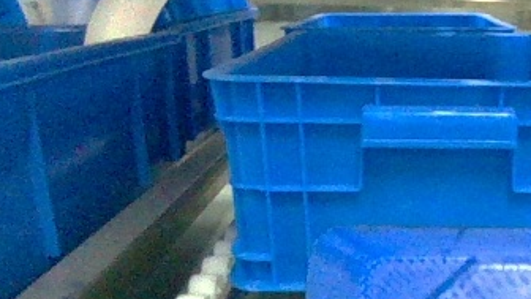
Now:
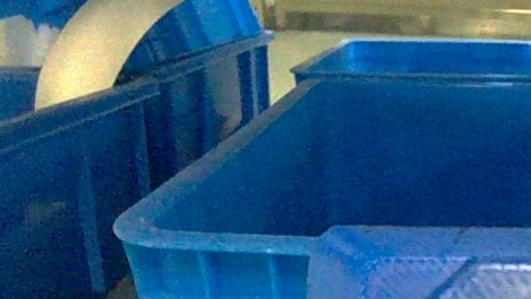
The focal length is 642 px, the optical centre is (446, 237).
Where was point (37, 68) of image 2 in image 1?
[79, 25]
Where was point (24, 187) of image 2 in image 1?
[102, 93]
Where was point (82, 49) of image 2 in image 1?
[121, 6]
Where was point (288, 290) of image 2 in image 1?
[308, 107]
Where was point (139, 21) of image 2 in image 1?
out of view
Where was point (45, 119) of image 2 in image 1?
[114, 46]
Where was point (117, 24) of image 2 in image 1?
out of view
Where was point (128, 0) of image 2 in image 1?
out of view
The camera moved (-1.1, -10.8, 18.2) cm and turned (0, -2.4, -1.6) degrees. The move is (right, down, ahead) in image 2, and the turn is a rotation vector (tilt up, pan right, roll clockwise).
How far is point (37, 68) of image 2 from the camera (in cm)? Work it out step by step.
Match in image 1: (79, 25)
Lens distortion: small
Corrected for the turn = (79, 25) rotated by (0, 2.4, 1.6) degrees = (120, 20)
Disparity in x = 120 − 37 = 83 px
Pixels from centre = 120 − 446 = -326 px
Depth = (focal length × move right − pixels from centre × move ahead) ÷ disparity = (642 × (-1.1) − (-326) × 18.2) ÷ 83 = (-706.2 − (-5933.2)) ÷ 83 = 5227 ÷ 83 = 63.0 cm
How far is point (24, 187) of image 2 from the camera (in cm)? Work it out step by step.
Match in image 1: (102, 93)
Lens distortion: small
Corrected for the turn = (102, 93) rotated by (0, 2.4, 1.6) degrees = (140, 87)
Disparity in x = 140 − 24 = 116 px
Pixels from centre = 140 − 446 = -306 px
Depth = (focal length × move right − pixels from centre × move ahead) ÷ disparity = (642 × (-1.1) − (-306) × 18.2) ÷ 116 = (-706.2 − (-5569.2)) ÷ 116 = 4863 ÷ 116 = 41.9 cm
